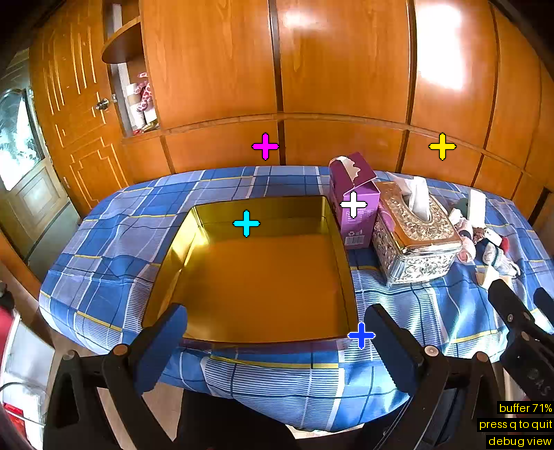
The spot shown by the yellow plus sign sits 19.6 inches from the camera.
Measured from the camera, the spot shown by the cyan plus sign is 17.4 inches away.
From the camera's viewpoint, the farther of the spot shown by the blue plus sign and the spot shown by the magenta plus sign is the spot shown by the magenta plus sign.
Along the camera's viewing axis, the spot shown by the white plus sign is 11.7 inches out.
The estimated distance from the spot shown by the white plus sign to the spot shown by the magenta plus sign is 16.2 inches.
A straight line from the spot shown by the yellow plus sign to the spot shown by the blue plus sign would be 26.7 inches long.
